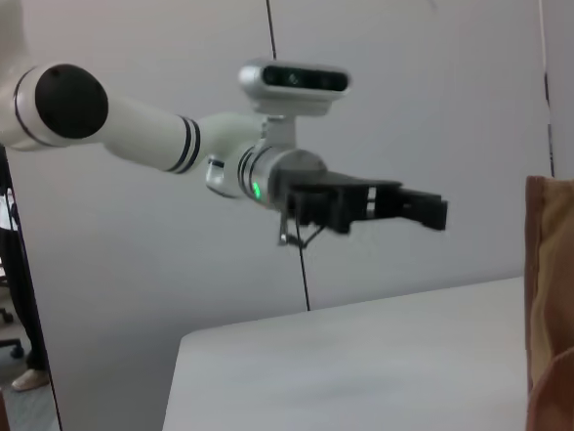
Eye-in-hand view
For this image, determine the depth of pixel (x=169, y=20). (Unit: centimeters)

82.0 cm

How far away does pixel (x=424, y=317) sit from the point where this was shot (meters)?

0.778 m

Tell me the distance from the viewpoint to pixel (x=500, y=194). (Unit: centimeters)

90.6 cm

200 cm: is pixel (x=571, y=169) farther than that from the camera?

no

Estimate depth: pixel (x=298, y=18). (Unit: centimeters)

83.8 cm

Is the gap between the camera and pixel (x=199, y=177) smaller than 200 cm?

yes

